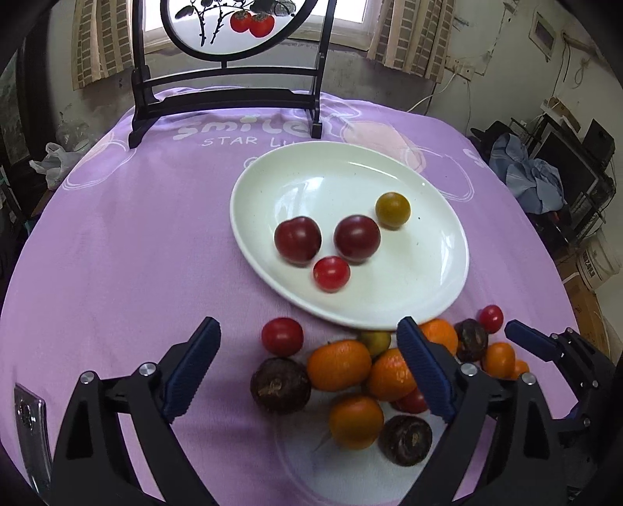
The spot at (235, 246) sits 23 cm from the camera.
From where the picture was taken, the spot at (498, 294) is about 23 cm away.
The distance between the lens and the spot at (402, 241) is 25 cm.
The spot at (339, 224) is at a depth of 21 cm.
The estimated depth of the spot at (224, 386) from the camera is 15 cm.
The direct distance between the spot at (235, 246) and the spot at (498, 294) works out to 32 cm.
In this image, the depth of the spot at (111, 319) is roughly 16 cm.
